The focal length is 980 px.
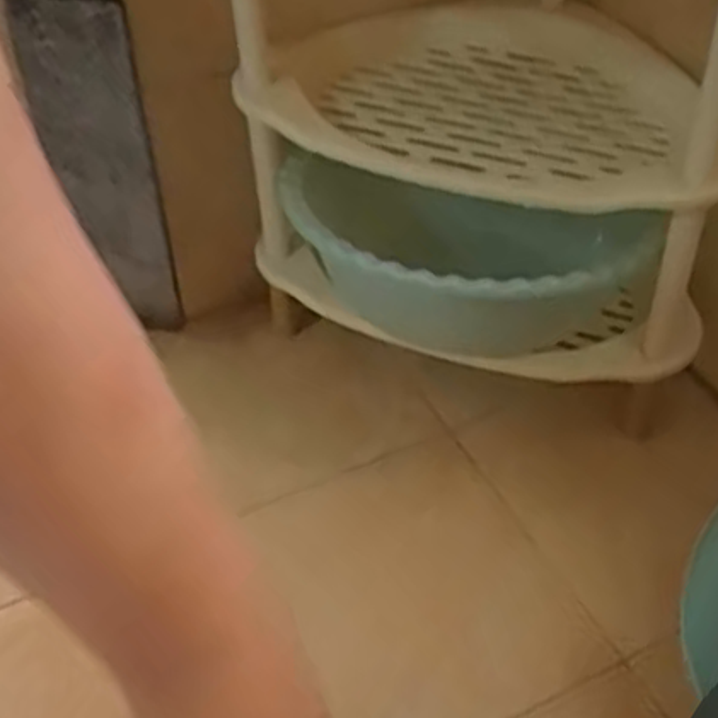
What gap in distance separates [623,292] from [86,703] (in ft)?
2.13

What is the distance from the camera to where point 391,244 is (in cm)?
106.2

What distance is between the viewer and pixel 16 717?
0.86 metres

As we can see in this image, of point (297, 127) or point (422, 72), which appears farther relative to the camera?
point (422, 72)

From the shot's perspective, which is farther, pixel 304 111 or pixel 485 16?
pixel 485 16

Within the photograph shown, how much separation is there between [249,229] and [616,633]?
537mm

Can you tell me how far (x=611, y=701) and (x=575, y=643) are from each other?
5.9 centimetres

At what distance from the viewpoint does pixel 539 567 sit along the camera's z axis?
34.61 inches

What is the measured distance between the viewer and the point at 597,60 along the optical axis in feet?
3.12

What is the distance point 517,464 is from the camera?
3.143 feet

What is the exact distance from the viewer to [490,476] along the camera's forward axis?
0.96 m

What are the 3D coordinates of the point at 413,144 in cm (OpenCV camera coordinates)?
(4.9, -19.3, 88.5)

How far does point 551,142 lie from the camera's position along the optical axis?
2.908ft

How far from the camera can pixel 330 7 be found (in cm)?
96.6

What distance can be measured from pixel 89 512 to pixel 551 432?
76.0 centimetres

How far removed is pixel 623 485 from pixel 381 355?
299mm

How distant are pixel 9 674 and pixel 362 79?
641 mm

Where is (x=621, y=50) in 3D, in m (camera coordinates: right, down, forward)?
(0.253, -0.297, 0.941)

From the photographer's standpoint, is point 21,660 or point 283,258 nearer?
point 21,660

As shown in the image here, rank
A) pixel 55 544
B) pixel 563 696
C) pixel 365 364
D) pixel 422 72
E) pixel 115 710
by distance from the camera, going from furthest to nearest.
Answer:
pixel 365 364
pixel 422 72
pixel 115 710
pixel 563 696
pixel 55 544

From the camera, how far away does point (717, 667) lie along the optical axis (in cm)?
71.2

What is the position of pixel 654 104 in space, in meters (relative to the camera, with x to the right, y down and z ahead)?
(0.264, -0.227, 0.871)

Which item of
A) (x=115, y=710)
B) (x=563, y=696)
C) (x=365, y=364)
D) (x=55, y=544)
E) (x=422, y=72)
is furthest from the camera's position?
(x=365, y=364)
